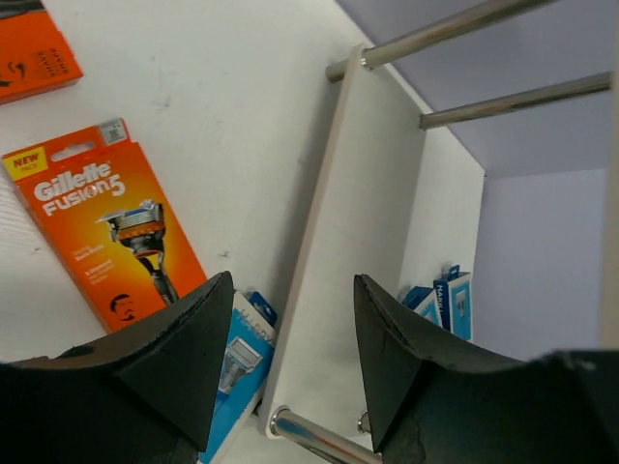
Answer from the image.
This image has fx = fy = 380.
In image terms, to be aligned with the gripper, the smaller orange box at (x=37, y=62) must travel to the right.
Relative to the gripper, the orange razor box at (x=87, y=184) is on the left.
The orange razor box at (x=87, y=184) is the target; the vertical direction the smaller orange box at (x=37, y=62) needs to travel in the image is down.
